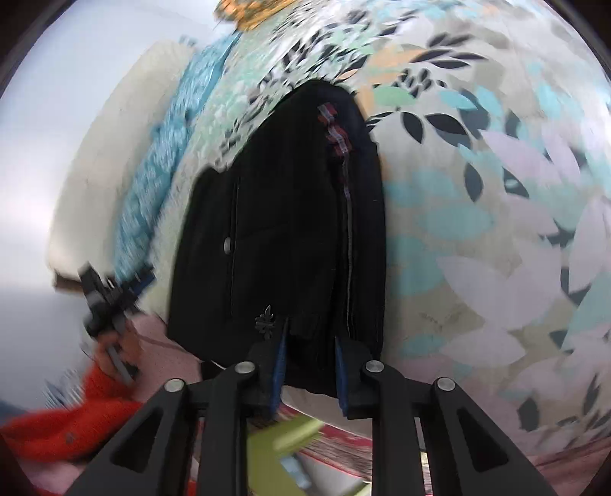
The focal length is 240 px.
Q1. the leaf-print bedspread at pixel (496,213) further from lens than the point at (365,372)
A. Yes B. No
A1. A. Yes

